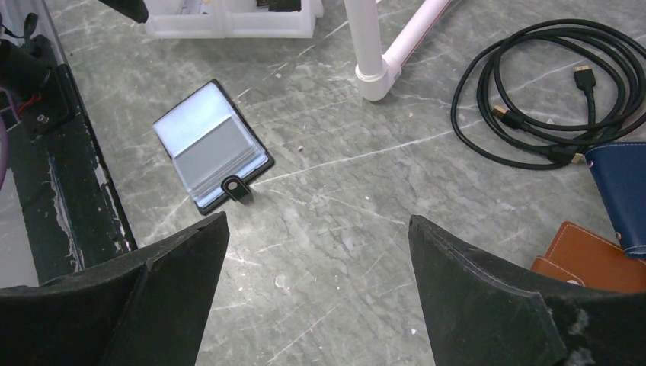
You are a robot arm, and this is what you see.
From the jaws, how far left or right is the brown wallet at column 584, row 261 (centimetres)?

Right 22.0 centimetres.

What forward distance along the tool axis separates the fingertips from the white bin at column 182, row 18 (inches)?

Approx. 14.3 inches.

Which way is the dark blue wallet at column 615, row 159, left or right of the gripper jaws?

Right.

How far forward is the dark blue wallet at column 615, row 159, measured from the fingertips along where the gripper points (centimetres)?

Approx. 12.2 centimetres.

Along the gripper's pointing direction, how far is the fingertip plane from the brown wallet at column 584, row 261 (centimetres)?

Approx. 4.5 centimetres.

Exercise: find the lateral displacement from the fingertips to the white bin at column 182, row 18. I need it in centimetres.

Left 19.0 centimetres.

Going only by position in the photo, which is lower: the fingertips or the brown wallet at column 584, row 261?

The brown wallet at column 584, row 261.

